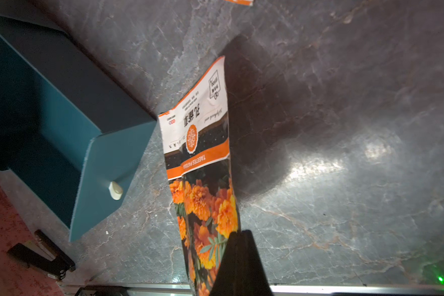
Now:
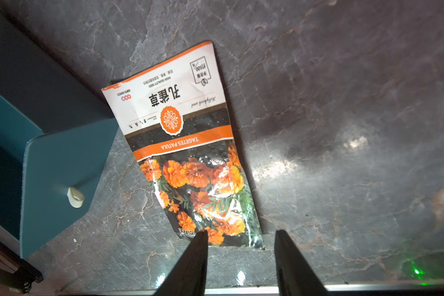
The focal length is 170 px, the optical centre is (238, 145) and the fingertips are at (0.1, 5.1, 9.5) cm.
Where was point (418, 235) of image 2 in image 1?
[438, 237]
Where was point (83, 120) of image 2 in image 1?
[128, 123]
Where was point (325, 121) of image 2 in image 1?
[342, 125]
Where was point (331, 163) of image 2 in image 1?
[348, 164]
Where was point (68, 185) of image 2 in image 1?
[111, 179]
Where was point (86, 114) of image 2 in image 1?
[130, 119]
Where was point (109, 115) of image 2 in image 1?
[147, 119]
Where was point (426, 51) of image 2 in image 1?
[437, 60]
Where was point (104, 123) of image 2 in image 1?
[143, 126]
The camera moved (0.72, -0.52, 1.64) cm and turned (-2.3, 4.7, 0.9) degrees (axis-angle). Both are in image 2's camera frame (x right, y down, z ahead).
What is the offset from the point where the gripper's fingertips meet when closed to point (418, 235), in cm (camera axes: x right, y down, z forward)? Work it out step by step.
Same point in image 1: (438, 237)
Lens distortion: small
Corrected for the turn = (438, 237) rotated by (2.3, -4.7, -0.9) degrees = (406, 218)
Parallax in y = 218 - 235 = -17 px
Pixels from centre = 218 - 145 = 73 px
Depth = (focal length * move down - pixels from centre * move ahead) / parallax = (170 * (-0.52) - 73 * 1.64) / (-17) = (-88.4 - 119.72) / (-17) = -208.12 / (-17) = 12.2 cm
Right of the camera: about 13.0 cm
Down from the camera: about 6.1 cm
Offset = (right, down, depth) - fingertips = (13.0, 6.1, 12.2) - (0.1, 5.1, 9.5) = (12.9, 1.0, 2.7) cm
Between the fingers? no
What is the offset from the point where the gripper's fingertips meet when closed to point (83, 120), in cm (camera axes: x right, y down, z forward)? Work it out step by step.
Same point in image 1: (128, 123)
Lens distortion: small
Corrected for the turn = (128, 123) rotated by (2.3, -4.7, -0.9) degrees = (106, 116)
Parallax in x = 106 - 83 = 23 px
Pixels from centre = 106 - 238 = -132 px
Depth = (focal length * move right - pixels from centre * move ahead) / parallax = (170 * 0.72 - (-132) * 1.64) / 23 = (122.4 - (-216.48)) / 23 = 338.88 / 23 = 14.7 cm
Right of the camera: about -13.5 cm
Down from the camera: about -2.0 cm
Offset = (right, down, depth) - fingertips = (-13.5, -2.0, 14.7) - (0.1, 5.1, 9.5) = (-13.6, -7.1, 5.2) cm
Between the fingers? no
